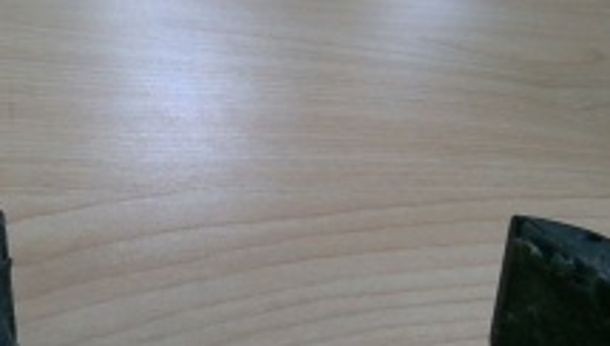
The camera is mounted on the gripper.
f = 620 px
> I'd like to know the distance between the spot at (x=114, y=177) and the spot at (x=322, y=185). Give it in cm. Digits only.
6.3
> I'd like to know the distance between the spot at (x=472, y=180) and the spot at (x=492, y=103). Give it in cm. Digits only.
5.6
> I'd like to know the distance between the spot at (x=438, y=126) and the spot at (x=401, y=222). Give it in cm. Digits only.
6.0
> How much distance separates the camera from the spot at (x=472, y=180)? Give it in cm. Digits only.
21.8
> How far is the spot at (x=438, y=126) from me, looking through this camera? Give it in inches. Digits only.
9.4
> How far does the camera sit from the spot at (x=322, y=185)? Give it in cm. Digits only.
19.2
